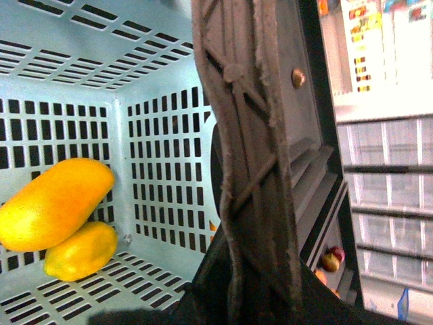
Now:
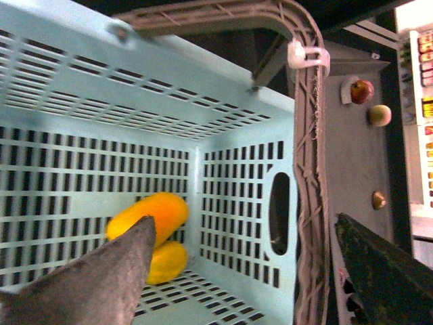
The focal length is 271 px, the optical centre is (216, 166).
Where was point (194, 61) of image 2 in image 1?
out of view
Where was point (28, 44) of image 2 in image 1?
out of view
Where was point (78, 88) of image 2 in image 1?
out of view
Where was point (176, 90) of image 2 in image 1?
out of view
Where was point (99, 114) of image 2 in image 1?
out of view
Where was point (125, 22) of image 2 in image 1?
out of view
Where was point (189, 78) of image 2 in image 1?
out of view
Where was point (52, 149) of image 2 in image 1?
out of view
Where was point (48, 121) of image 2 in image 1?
out of view
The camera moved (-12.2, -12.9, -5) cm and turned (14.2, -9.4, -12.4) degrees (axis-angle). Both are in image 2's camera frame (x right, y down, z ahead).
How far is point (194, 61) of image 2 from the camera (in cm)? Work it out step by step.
Match in image 1: out of view, so can't triangulate
Depth by eye ≈ 20.2 cm
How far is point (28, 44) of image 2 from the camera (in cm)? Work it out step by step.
Match in image 1: out of view, so can't triangulate
Depth by eye ≈ 16.9 cm
